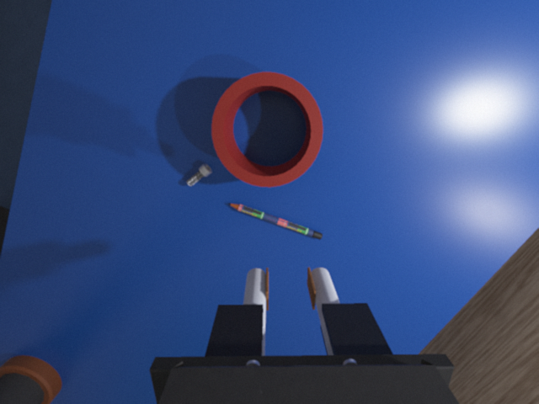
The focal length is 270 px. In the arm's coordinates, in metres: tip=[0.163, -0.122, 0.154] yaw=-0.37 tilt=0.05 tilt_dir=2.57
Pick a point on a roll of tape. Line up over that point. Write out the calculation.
Roll of tape: at (227, 136)
Going straight down, the gripper lands at: (285, 202)
Gap right in the picture ≈ -0.055 m
Gap up in the picture ≈ 0.076 m
Picture right, in the arm's axes = (cos(yaw), sin(yaw)) = (cos(-0.37), sin(-0.37)) = (0.932, -0.362)
Picture up, in the arm's axes = (-sin(yaw), cos(yaw)) = (0.362, 0.932)
Move = gap right × picture right + gap up × picture up = -0.055 × (0.932, -0.362) + 0.076 × (0.362, 0.932) = (-0.024, 0.091) m
Target = tip + move = (0.163, -0.122) + (-0.024, 0.091) = (0.139, -0.031) m
Length of the move = √((-0.024)² + 0.091²) = 0.094 m
Lined up before the move (within 0.02 m)? 0.094 ≥ 0.02, so no
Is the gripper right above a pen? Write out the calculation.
Pen: at (277, 220)
Going straight down, the gripper lands at: (285, 202)
Gap right in the picture ≈ -0.010 m
Gap up in the picture ≈ -0.019 m
Picture right, in the arm's axes = (cos(yaw), sin(yaw)) = (cos(-0.37), sin(-0.37)) = (0.932, -0.362)
Picture up, in the arm's axes = (-sin(yaw), cos(yaw)) = (0.362, 0.932)
Move = gap right × picture right + gap up × picture up = -0.010 × (0.932, -0.362) + (-0.019) × (0.362, 0.932) = (-0.016, -0.014) m
Target = tip + move = (0.163, -0.122) + (-0.016, -0.014) = (0.147, -0.136) m
Length of the move = √((-0.016)² + (-0.014)²) = 0.021 m
Lined up (within 0.02 m)? 0.021 ≥ 0.02, so no
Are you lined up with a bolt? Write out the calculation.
Bolt: at (200, 174)
Going straight down, the gripper lands at: (285, 202)
Gap right in the picture ≈ -0.092 m
Gap up in the picture ≈ 0.035 m
Picture right, in the arm's axes = (cos(yaw), sin(yaw)) = (cos(-0.37), sin(-0.37)) = (0.932, -0.362)
Picture up, in the arm's axes = (-sin(yaw), cos(yaw)) = (0.362, 0.932)
Move = gap right × picture right + gap up × picture up = -0.092 × (0.932, -0.362) + 0.035 × (0.362, 0.932) = (-0.073, 0.066) m
Target = tip + move = (0.163, -0.122) + (-0.073, 0.066) = (0.090, -0.056) m
Length of the move = √((-0.073)² + 0.066²) = 0.098 m
Lined up (within 0.02 m)? 0.098 ≥ 0.02, so no
